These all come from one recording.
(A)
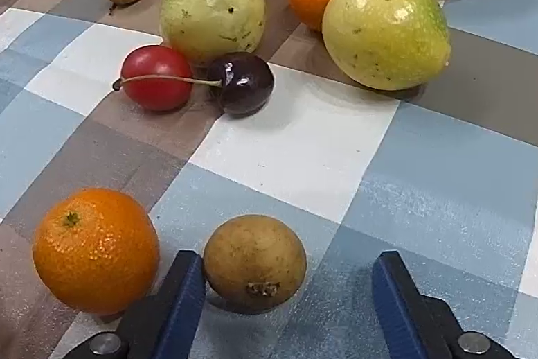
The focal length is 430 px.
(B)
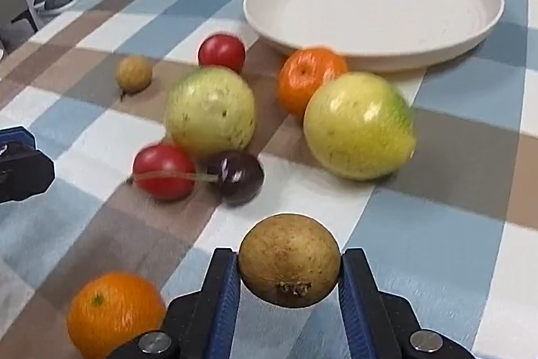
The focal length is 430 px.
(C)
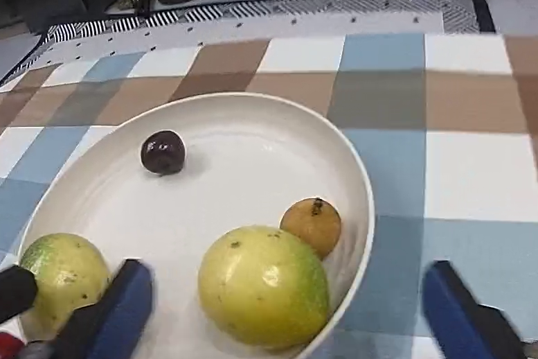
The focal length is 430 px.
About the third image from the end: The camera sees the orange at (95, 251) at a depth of 109 mm.
